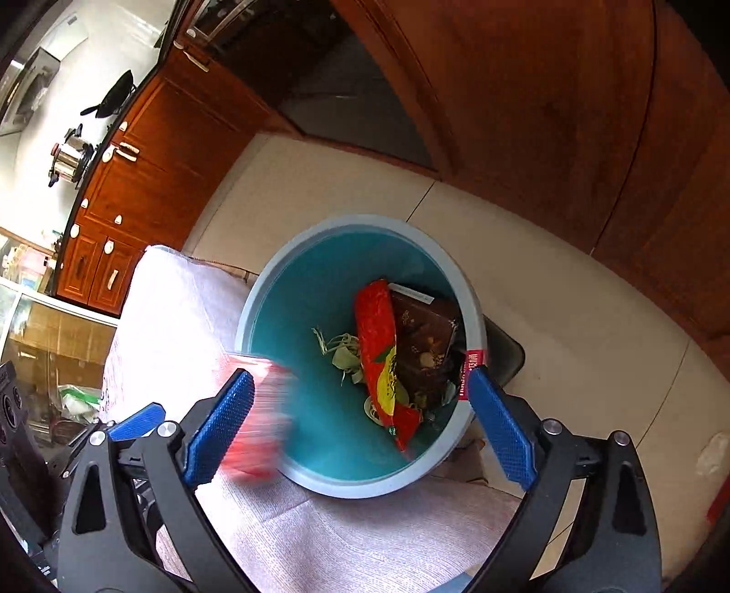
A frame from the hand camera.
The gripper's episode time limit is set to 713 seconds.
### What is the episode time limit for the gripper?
713 seconds

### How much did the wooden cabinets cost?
Can't tell from the photo.

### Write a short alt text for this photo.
Black gripper fingers with blue pads are held over a round teal bin with rubbish in it, on a tiled kitchen floor.

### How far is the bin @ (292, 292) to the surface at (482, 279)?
Roughly 433 mm

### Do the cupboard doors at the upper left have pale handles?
Yes, the reddish-brown doors there have pale handles.

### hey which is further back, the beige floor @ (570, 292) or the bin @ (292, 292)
The beige floor

